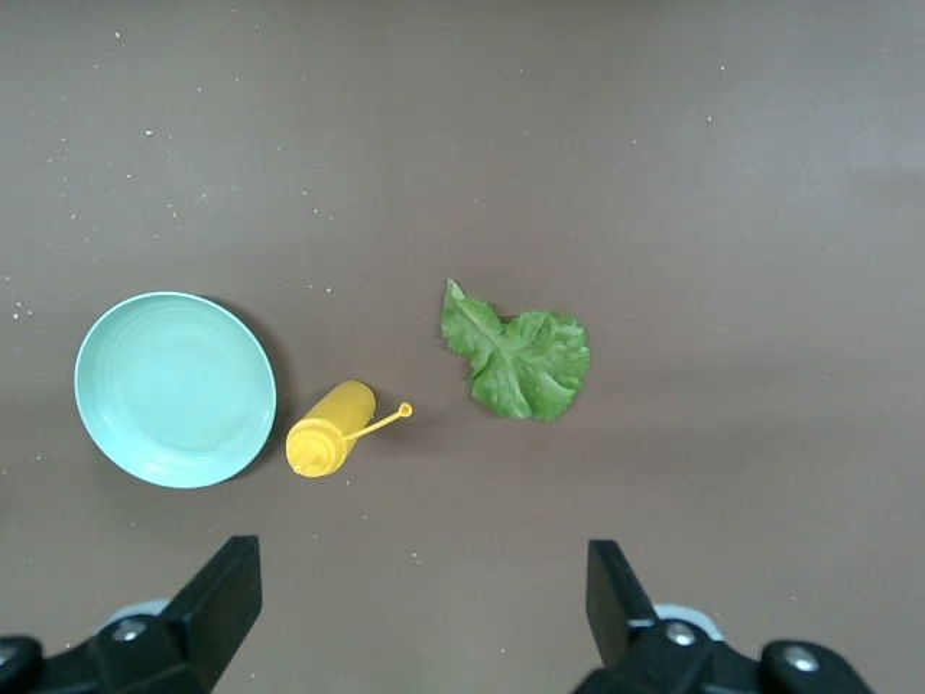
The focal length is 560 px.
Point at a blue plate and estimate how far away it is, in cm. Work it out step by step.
Pixel: (175, 389)
Edges: (75, 390), (275, 390)
Apparent size = 275 − 75 = 200 px
Physical size ≈ 19.5 cm
Distance = focal length × physical size ÷ apparent size = 560 × 19.5 ÷ 200 = 54.6 cm
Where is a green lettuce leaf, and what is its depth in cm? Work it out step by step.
Pixel: (531, 360)
Edges: (446, 338), (581, 379)
Apparent size = √((581 − 446)² + (379 − 338)²) = 141 px
Physical size ≈ 14.3 cm
Distance = focal length × physical size ÷ apparent size = 560 × 14.3 ÷ 141 = 56.8 cm
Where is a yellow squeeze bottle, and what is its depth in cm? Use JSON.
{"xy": [323, 437], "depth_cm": 42.2}
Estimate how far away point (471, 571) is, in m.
0.604
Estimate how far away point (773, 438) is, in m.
0.578
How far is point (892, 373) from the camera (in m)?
0.567
